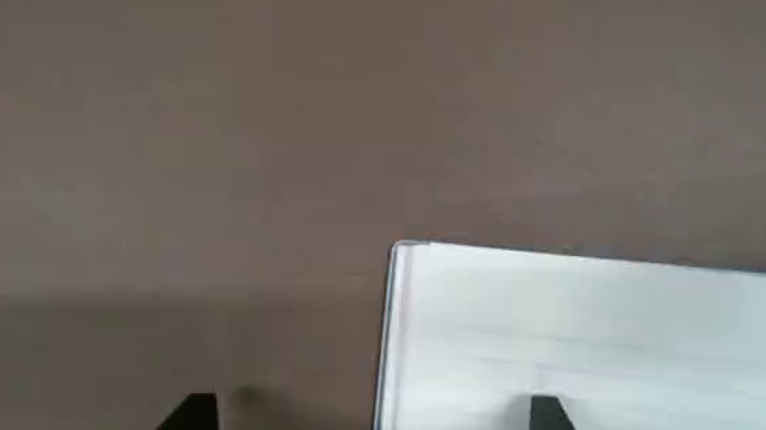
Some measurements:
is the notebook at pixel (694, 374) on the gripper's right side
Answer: Yes
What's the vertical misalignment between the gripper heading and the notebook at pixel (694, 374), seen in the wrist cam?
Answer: Go 1.2 cm up.
